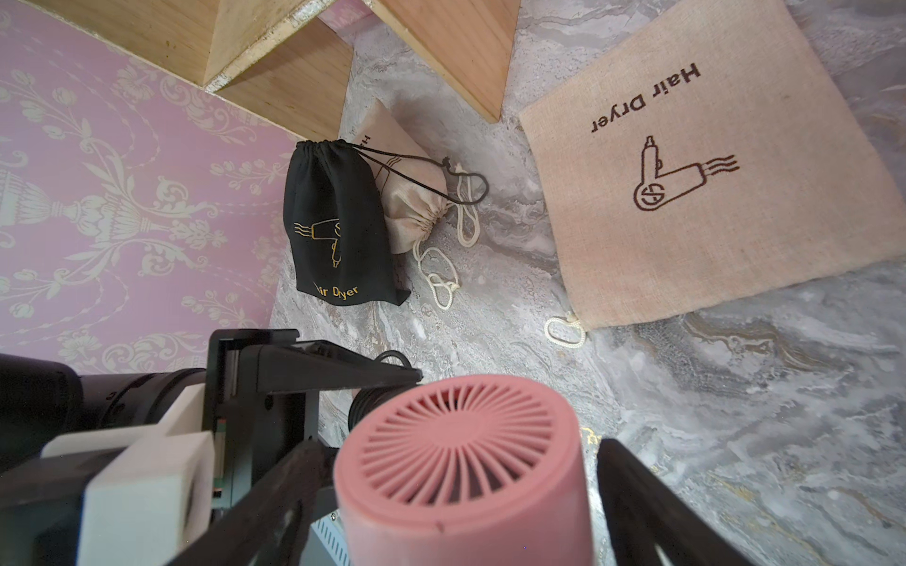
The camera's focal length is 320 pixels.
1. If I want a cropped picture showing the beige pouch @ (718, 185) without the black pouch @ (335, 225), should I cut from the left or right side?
left
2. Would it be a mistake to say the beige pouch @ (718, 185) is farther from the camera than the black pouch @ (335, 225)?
yes
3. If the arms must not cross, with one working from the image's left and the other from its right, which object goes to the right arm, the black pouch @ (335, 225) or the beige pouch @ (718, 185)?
the beige pouch
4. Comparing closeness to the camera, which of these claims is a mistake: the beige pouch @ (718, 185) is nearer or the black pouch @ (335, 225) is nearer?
the black pouch is nearer
